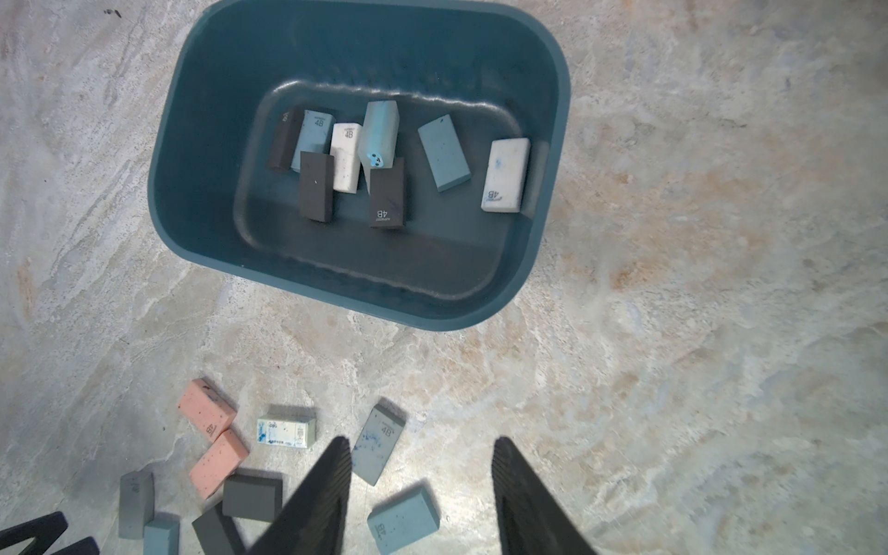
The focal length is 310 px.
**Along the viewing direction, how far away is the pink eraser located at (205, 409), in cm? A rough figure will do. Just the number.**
24

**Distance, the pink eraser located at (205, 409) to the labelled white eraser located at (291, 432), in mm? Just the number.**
78

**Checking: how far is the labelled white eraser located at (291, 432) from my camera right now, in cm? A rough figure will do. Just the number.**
23

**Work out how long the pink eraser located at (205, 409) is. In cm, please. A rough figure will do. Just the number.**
5

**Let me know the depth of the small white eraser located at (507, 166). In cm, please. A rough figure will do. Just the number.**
21

